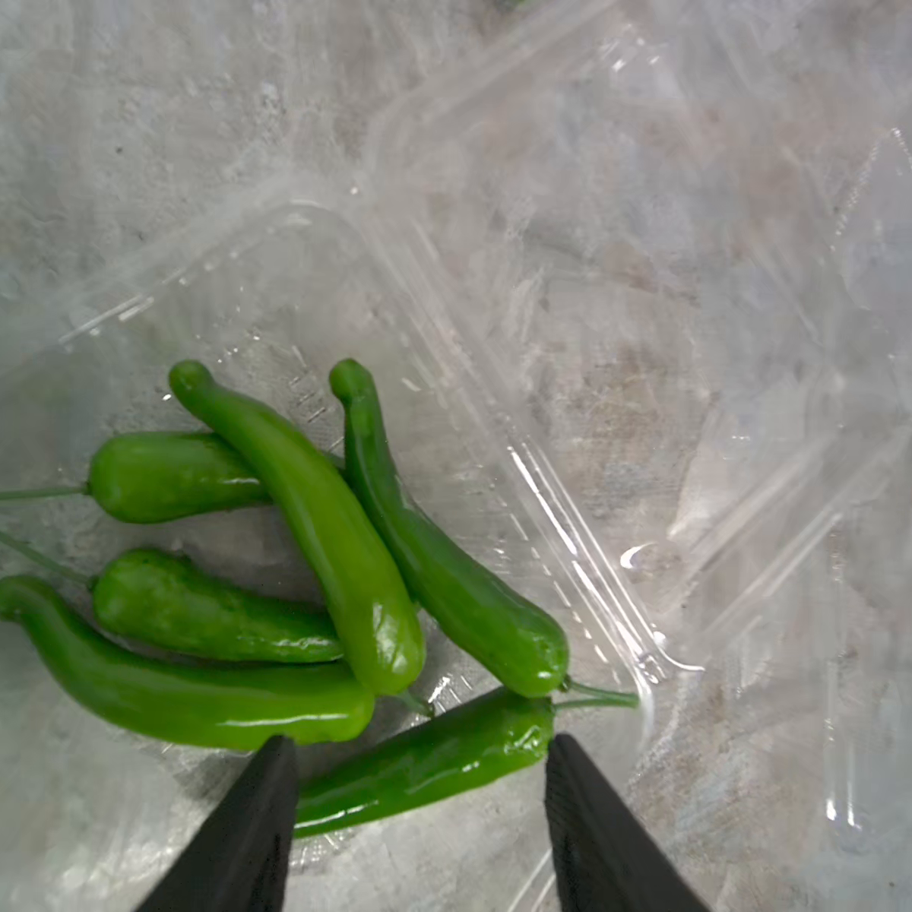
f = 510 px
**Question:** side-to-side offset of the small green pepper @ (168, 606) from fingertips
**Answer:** Left by 63 millimetres.

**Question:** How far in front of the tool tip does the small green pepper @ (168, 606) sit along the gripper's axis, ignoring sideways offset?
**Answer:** 36 millimetres.

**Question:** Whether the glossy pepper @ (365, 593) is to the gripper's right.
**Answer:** Nope.

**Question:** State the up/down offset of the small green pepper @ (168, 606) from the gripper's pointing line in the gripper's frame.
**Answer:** Up by 1 millimetre.

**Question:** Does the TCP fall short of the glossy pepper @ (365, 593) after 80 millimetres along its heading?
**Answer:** Nope.

